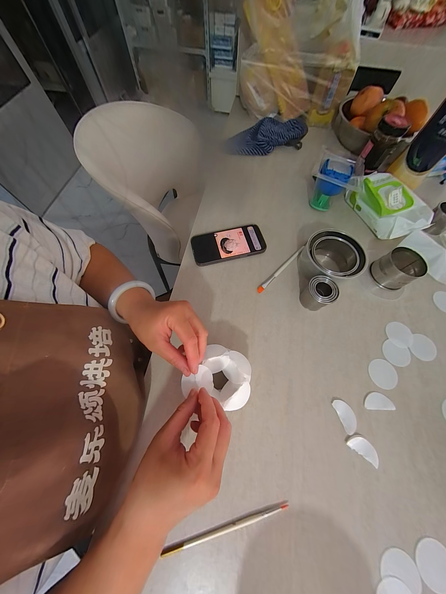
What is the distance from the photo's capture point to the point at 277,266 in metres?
0.410

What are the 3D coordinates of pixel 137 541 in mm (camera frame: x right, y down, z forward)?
(-76, 218, 168)

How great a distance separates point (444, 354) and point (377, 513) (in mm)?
289

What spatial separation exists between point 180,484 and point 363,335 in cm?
37.1

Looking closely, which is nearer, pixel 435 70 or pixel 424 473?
pixel 424 473

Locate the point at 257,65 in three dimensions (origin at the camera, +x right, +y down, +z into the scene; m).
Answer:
(0.095, -0.640, 0.520)

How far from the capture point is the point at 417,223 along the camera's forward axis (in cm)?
40.9

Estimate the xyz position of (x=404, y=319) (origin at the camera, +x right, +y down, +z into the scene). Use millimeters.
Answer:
(357, 44, 371)

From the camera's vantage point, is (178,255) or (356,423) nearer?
(356,423)

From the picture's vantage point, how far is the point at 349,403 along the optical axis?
1.021ft

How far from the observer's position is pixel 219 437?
20.7cm

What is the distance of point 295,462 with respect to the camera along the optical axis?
0.924 ft

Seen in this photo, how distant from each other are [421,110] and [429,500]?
2.658 ft

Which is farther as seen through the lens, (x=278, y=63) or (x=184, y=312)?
(x=278, y=63)

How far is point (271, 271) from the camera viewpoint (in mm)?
403

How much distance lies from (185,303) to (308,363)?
9.54 inches

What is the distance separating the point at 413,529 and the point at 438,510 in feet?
0.155

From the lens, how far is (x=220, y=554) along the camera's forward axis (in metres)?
0.242

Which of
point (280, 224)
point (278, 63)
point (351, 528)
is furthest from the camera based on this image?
point (278, 63)

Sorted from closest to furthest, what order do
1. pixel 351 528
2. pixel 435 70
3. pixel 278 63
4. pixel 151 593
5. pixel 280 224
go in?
pixel 151 593, pixel 351 528, pixel 280 224, pixel 278 63, pixel 435 70

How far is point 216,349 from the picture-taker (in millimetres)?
292

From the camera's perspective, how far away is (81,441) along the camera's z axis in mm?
207

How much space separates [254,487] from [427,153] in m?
0.722
